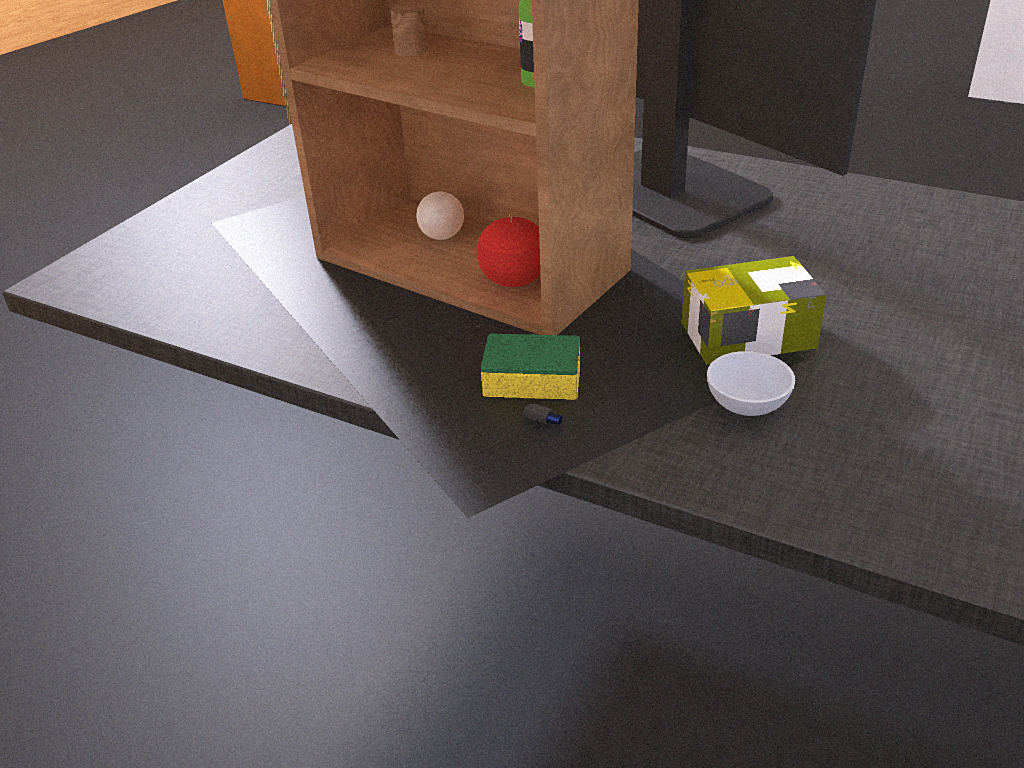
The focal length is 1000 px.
[INFO] the ball measured width (m): 0.054
[INFO] the box at (752, 308)/the ball closer to camera: box
[INFO] the box at (752, 308) max extent (m): 0.142
[INFO] the sponge at (531, 366) camera range (m): 0.951
[INFO] the sponge at (531, 366) estimated length (m): 0.093
